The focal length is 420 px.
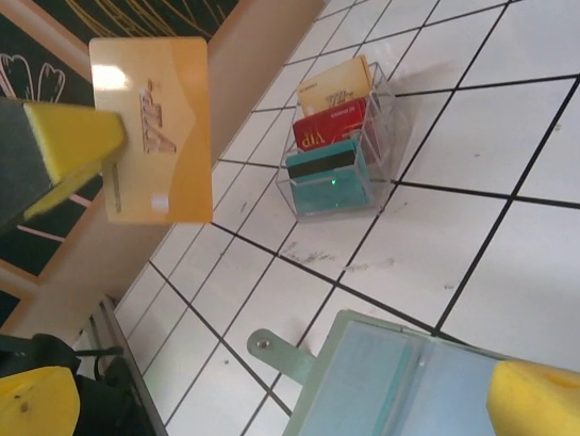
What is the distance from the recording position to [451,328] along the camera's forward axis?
25.2cm

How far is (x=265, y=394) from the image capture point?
1.066 ft

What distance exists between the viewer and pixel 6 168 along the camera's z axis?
0.174 metres

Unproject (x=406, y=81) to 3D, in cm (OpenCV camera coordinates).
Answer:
(11.8, -13.9, 43.7)

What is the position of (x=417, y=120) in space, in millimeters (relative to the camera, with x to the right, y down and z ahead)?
(115, -88, 388)

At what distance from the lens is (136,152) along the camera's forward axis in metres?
0.196

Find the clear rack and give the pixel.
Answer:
(342, 141)

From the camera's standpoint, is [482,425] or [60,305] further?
[60,305]

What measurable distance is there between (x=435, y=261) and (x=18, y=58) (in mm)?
638

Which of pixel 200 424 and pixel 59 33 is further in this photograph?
pixel 59 33

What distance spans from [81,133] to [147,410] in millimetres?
347

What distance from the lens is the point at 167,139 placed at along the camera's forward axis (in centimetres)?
19.5

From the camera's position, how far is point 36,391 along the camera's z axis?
7.7 centimetres

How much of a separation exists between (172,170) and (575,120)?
0.826 feet

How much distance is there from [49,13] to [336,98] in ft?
1.619

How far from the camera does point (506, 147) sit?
0.301 meters

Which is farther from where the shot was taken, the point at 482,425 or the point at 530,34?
the point at 530,34

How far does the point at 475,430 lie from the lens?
205 mm
